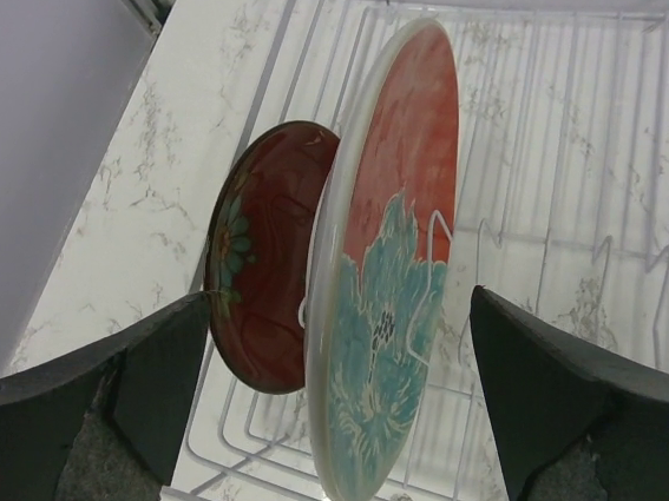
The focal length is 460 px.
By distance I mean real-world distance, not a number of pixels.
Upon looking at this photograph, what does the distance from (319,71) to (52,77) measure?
252 mm

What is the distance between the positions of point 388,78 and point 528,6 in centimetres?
31.2

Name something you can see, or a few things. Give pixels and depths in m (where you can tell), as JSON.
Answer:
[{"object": "small dark red plate", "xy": [261, 256]}, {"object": "dish rack", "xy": [572, 138], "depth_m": 0.343}]

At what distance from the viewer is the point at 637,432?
0.063 metres

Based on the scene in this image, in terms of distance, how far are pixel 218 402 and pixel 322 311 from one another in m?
0.253

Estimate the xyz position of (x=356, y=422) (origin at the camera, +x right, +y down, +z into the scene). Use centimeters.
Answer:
(1.0, 7.6, 20.4)

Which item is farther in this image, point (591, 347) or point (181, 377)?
point (181, 377)

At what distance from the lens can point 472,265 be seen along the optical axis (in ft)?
1.094

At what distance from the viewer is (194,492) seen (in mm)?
331

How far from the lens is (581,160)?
1.105 feet

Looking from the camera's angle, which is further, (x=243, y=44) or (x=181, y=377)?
(x=243, y=44)

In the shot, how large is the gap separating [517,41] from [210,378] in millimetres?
368

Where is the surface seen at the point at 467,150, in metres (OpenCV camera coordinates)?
(0.105, -0.079, 0.360)

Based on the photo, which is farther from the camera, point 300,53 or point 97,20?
point 97,20

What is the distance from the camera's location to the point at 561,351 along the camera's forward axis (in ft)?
0.300

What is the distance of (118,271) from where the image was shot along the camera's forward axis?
40.0 centimetres

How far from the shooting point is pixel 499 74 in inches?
14.67

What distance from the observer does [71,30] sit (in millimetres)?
440
